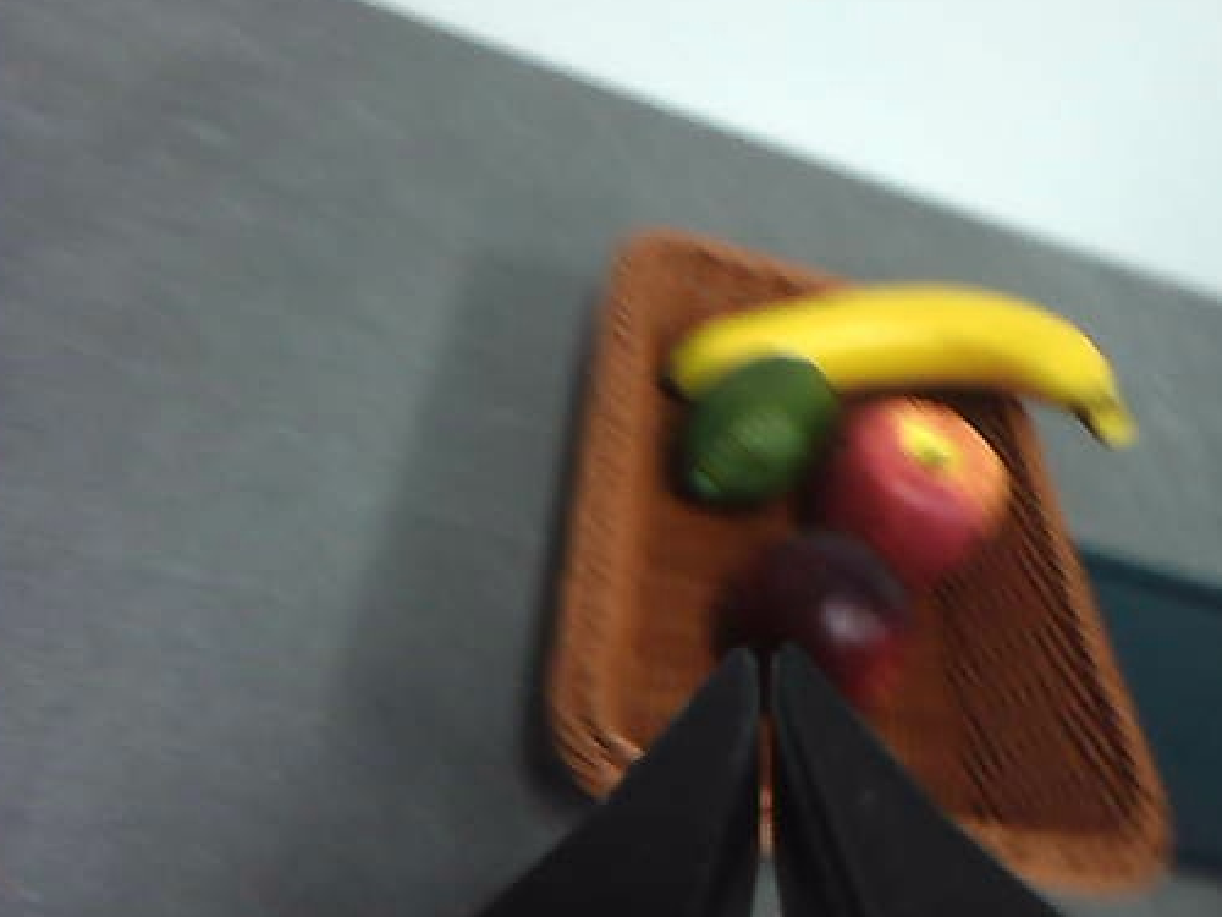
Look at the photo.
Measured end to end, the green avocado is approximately 0.072 metres.
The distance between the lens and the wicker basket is 0.400 metres.
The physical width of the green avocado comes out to 0.050 metres.
